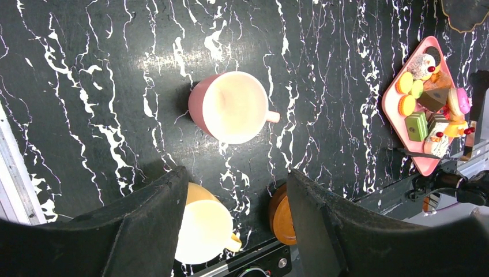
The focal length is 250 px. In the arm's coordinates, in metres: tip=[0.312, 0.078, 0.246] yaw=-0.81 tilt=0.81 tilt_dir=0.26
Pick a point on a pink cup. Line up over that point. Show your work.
Pink cup: pixel (228, 99)
Spot straight below the gripper: (164, 126)
Offset right in the image ≈ 0.074 m
Offset up in the image ≈ 0.037 m
Image right, in the arm's axes = (cos(yaw), sin(yaw)) = (cos(-0.81), sin(-0.81)) = (0.689, -0.724)
Image up, in the arm's axes = (-sin(yaw), cos(yaw)) = (0.724, 0.689)
Move = offset right × image right + offset up × image up = 0.074 × (0.689, -0.724) + 0.037 × (0.724, 0.689) = (0.078, -0.028) m
New position = tip + move = (0.312, 0.078) + (0.078, -0.028) = (0.390, 0.050) m
Length of the move = √(0.078² + (-0.028)²) = 0.083 m
Lined up before the move (within 0.02 m)? 0.083 ≥ 0.02, so no
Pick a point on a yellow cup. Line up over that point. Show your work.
Yellow cup: pixel (206, 236)
Spot straight below the gripper: (164, 126)
Offset right in the image ≈ 0.025 m
Offset up in the image ≈ -0.125 m
Image right, in the arm's axes = (cos(yaw), sin(yaw)) = (cos(-0.81), sin(-0.81)) = (0.689, -0.724)
Image up, in the arm's axes = (-sin(yaw), cos(yaw)) = (0.724, 0.689)
Move = offset right × image right + offset up × image up = 0.025 × (0.689, -0.724) + (-0.125) × (0.724, 0.689) = (-0.073, -0.104) m
New position = tip + move = (0.312, 0.078) + (-0.073, -0.104) = (0.239, -0.026) m
Length of the move = √((-0.073)² + (-0.104)²) = 0.127 m
Lined up before the move (within 0.02 m)? 0.127 ≥ 0.02, so no
